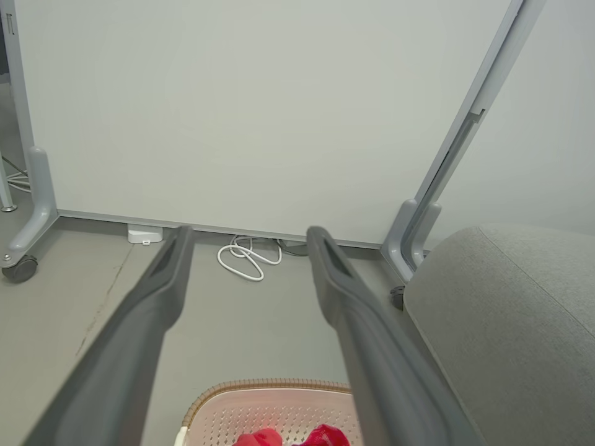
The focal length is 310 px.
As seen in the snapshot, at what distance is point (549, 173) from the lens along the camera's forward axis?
0.90 m

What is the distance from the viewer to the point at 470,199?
908 mm

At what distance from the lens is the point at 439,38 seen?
2.131 feet

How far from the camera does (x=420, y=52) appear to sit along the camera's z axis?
0.66 meters

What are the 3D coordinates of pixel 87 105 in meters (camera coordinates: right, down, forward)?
(-0.447, -0.252, 0.588)

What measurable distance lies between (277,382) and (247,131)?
513mm

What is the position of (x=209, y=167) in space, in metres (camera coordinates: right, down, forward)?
(-0.213, -0.136, 0.718)

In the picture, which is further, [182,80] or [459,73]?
[459,73]

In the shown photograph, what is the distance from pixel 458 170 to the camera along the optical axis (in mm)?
844

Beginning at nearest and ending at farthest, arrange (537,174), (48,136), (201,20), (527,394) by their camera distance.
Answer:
(527,394) → (201,20) → (48,136) → (537,174)

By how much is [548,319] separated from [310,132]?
0.54 metres

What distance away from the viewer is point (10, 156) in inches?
37.52

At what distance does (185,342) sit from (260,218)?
36.6 cm

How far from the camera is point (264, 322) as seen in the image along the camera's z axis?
2.277 feet

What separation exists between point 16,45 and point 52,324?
55.2 cm

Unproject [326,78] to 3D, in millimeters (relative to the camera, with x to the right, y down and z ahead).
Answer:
(62, -312, 653)

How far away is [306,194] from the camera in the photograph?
2.651ft

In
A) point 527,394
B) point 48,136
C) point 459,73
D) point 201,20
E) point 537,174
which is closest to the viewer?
point 527,394

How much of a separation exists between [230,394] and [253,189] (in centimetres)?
49.1

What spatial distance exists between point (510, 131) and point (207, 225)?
81.0cm

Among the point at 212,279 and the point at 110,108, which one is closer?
the point at 110,108

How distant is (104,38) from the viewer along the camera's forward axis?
0.53 meters
